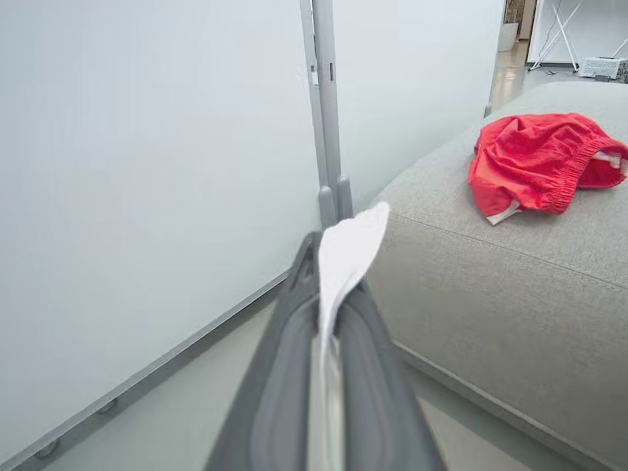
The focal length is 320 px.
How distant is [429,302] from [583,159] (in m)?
0.240

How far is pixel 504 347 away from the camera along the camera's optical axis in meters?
0.367

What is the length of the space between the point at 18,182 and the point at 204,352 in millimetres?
456

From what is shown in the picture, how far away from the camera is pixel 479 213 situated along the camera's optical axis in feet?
1.281

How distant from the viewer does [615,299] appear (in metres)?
0.292

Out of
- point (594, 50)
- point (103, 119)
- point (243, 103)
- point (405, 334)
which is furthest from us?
point (594, 50)

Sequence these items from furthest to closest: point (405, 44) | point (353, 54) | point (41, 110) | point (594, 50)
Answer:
point (594, 50)
point (405, 44)
point (353, 54)
point (41, 110)

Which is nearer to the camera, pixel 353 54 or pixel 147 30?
pixel 147 30

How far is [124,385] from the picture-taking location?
21.53 inches

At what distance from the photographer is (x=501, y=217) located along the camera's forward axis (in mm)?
365

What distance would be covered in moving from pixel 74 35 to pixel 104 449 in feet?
2.041

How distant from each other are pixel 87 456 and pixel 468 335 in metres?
0.631

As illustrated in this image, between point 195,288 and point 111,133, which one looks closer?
point 111,133

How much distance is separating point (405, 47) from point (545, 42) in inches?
133.86

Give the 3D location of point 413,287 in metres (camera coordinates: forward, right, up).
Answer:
(0.431, 0.135, -0.070)

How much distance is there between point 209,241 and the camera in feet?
1.901

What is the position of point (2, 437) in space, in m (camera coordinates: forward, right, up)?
(0.430, -0.441, -0.287)

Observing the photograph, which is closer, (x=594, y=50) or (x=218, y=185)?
(x=218, y=185)

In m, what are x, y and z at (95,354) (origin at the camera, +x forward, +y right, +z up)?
(0.494, -0.341, -0.187)

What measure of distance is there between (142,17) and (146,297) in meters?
0.412

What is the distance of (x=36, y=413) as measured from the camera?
0.455 m

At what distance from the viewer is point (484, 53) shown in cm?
115.3

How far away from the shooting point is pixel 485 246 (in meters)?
0.367
